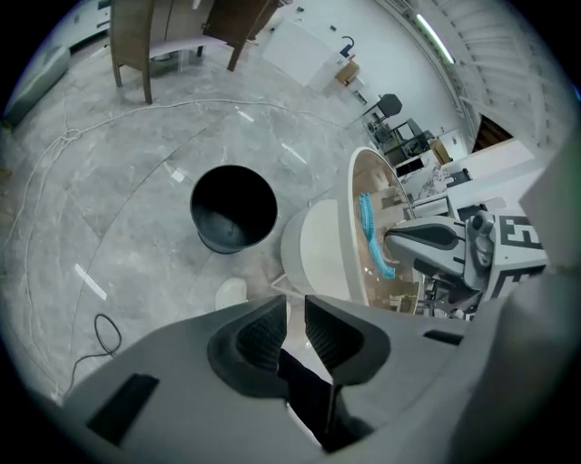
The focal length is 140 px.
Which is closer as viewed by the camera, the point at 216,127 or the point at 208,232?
the point at 208,232

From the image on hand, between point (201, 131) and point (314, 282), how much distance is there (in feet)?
2.68

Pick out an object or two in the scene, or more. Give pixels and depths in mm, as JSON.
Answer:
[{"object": "bin", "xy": [233, 207], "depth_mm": 486}]

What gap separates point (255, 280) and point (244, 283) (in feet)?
0.20

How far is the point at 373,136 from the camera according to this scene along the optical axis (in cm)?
203.1

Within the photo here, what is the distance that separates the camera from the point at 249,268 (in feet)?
1.71

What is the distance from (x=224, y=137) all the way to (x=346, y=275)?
2.491 ft

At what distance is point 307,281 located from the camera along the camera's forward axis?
439 millimetres

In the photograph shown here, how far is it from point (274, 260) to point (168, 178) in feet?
1.82

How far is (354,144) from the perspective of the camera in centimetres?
135.7

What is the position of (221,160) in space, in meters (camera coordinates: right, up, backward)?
(-0.317, 0.311, -0.531)

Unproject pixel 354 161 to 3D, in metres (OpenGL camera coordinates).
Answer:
(0.126, 0.141, -0.248)

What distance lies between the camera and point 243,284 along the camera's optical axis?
1.523 ft

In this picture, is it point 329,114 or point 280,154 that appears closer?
point 280,154

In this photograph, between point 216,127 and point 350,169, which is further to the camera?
point 216,127

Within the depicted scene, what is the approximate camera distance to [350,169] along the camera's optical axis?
0.766 ft

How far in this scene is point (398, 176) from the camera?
63.69 inches

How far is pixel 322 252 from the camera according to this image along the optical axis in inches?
19.07
